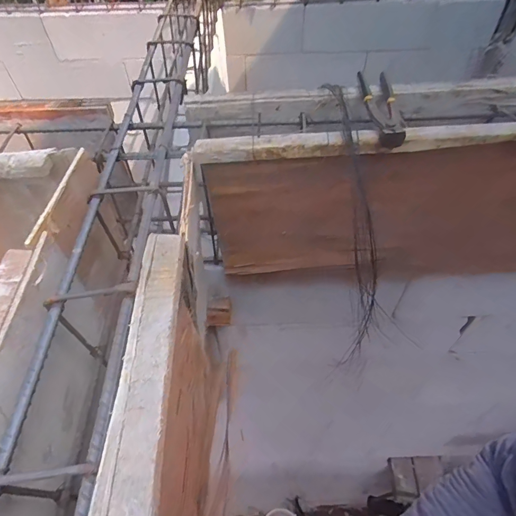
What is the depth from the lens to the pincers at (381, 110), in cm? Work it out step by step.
Edges: (361, 71), (389, 149)
Actual size across the view ~ 11.5 cm
Size in pixels = sqrt((389 - 361)**2 + (149 - 71)**2) = 83 px
Focal length ~ 370 px
Depth = focal length * actual size / size in pixels = 370 * 11.5 / 83 = 51.3 cm
